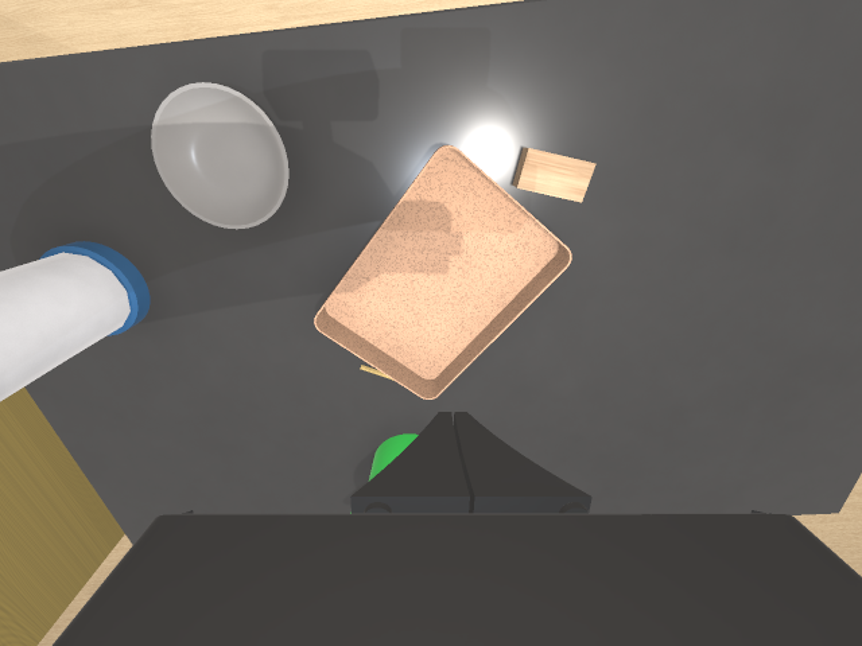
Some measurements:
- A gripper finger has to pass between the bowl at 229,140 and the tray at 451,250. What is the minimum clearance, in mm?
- 74 millimeters.
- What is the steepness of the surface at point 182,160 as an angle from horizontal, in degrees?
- 40 deg.
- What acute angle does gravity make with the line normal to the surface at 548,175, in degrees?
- 0 deg.
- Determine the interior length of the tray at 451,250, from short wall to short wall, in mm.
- 193 millimeters.
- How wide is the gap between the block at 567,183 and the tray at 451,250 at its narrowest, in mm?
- 8 millimeters.
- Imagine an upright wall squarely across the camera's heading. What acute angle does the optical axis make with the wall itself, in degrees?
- 26 deg.
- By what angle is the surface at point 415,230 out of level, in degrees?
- 0 deg.
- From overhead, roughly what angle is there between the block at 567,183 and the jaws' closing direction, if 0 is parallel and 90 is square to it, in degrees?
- 10 deg.
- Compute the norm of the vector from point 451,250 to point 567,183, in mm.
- 110 millimeters.
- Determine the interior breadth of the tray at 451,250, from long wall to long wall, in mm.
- 139 millimeters.
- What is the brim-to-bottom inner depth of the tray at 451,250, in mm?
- 33 millimeters.
